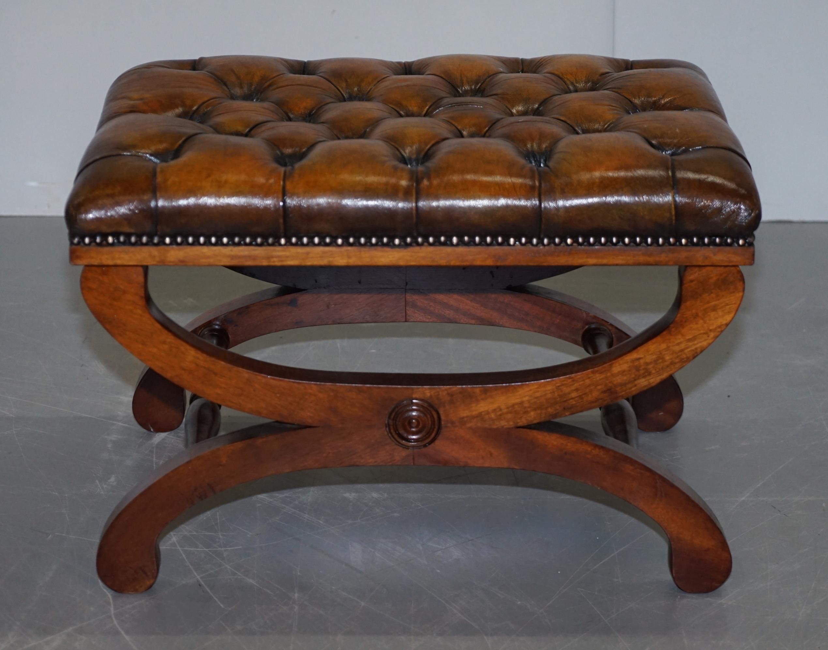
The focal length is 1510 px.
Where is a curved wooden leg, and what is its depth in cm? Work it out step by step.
Position in the image: (384, 391)
Edges: (96, 316), (687, 361)
Apparent span = √((687 − 96)² + (361 − 316)²) = 593 px
Actual span ≈ 51.0 cm
Distance = focal length × actual span ÷ apparent span = 1510 × 51.0 ÷ 593 = 129.9 cm
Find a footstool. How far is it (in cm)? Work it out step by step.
Position in the image: (413, 253)
Edges: (75, 263), (751, 258)
Apparent span = √((751 − 75)² + (263 − 258)²) = 676 px
Actual span ≈ 58.5 cm
Distance = focal length × actual span ÷ apparent span = 1510 × 58.5 ÷ 676 = 130.7 cm
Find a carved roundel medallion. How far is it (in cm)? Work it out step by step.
Position in the image: (413, 423)
Edges: (386, 426), (439, 421)
Apparent span = √((439 − 386)² + (426 − 421)²) = 53 px
Actual span ≈ 4.6 cm
Distance = focal length × actual span ÷ apparent span = 1510 × 4.6 ÷ 53 = 131.1 cm
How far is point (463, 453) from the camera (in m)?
1.323
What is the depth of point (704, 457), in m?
1.553
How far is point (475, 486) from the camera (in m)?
1.502
